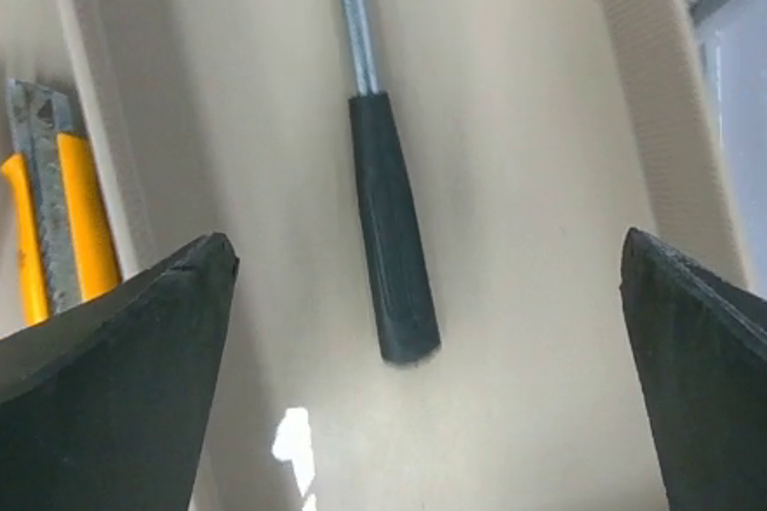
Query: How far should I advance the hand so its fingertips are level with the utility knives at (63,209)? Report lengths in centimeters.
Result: Roughly 7 centimeters.
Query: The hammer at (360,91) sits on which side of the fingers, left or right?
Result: Left.
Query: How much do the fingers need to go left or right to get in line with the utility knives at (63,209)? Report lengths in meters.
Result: 0.13 meters left.
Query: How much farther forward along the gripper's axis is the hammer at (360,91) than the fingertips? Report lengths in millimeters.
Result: Roughly 84 millimeters.
